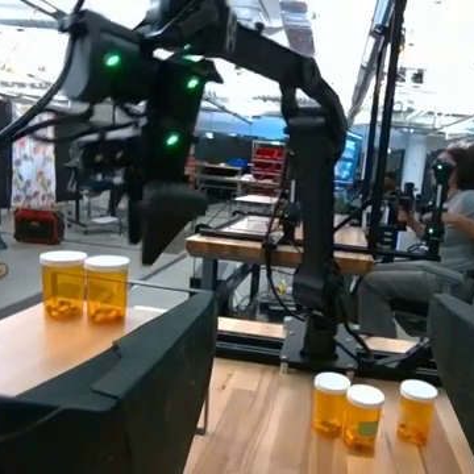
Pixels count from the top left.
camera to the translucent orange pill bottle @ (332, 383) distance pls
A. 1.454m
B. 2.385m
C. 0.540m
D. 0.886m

C

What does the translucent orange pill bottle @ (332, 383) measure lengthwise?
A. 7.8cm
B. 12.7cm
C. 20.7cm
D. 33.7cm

A

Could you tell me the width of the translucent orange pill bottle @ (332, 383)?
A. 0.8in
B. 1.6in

B

